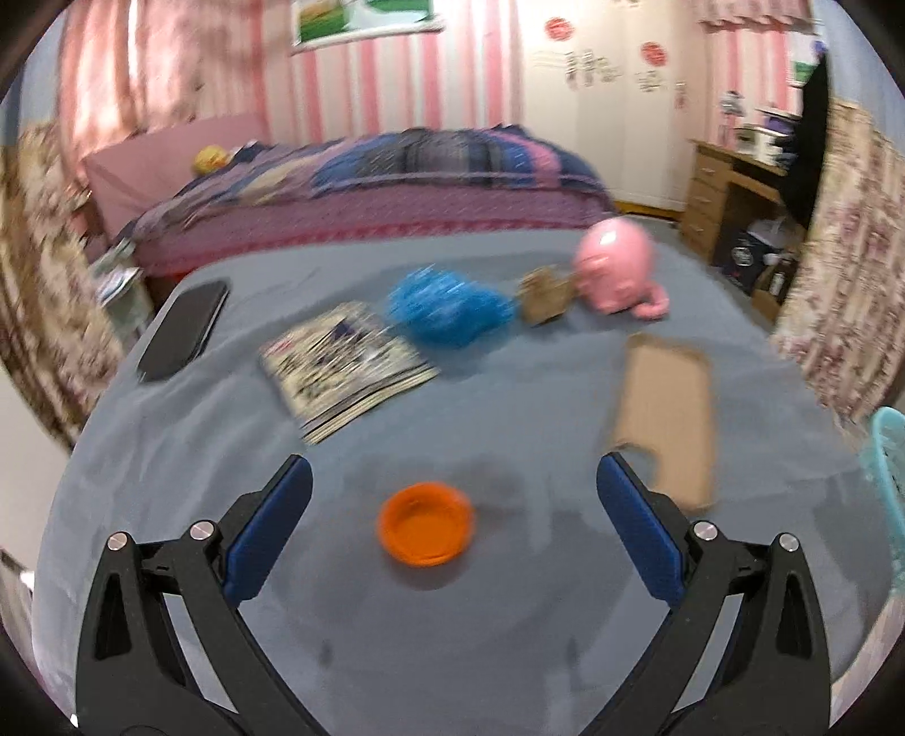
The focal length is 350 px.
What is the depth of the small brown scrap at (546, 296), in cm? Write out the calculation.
True span: about 4.4 cm
Opposite edges: (543, 267), (550, 320)
Apparent span = sqrt((550 - 543)^2 + (320 - 267)^2) = 53 px
Depth = focal length * true span / apparent span = 350 * 4.4 / 53 = 29.1 cm
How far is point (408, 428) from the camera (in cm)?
20.7
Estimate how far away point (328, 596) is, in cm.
12.9
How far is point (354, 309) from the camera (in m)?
0.279
